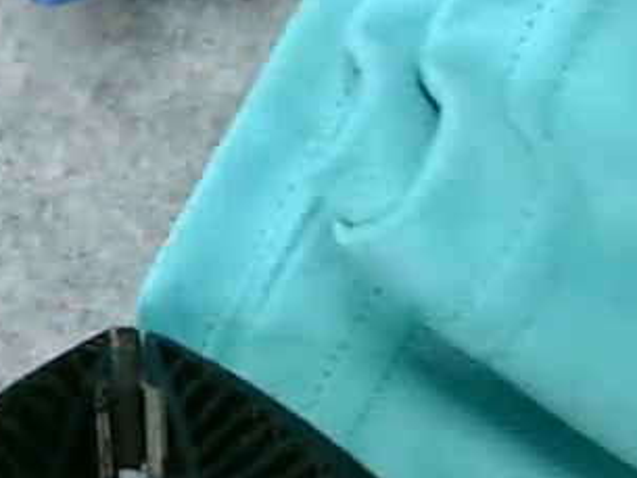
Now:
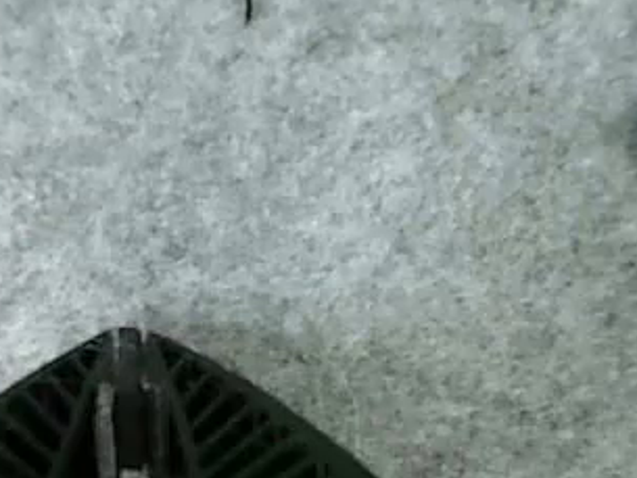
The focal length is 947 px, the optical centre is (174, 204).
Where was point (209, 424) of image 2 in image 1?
on the gripper
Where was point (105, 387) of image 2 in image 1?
on the gripper
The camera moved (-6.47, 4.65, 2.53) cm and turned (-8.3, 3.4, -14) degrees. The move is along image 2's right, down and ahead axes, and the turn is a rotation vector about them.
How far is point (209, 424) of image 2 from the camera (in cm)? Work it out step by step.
Same point in image 1: it moves with the camera, so can't triangulate
Depth ≈ 11.3 cm
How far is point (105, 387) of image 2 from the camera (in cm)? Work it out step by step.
Same point in image 1: it moves with the camera, so can't triangulate
Depth ≈ 12.1 cm
